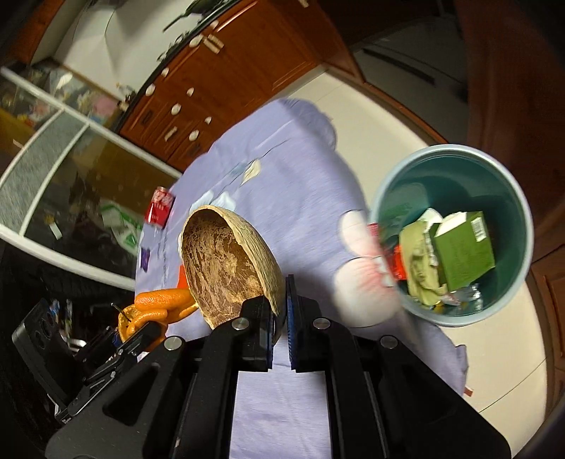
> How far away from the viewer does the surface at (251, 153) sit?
37.0 cm.
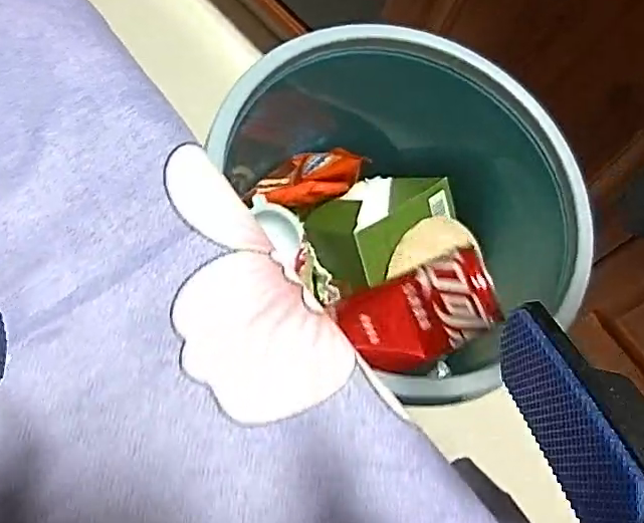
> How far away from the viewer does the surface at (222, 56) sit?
87.4 cm.
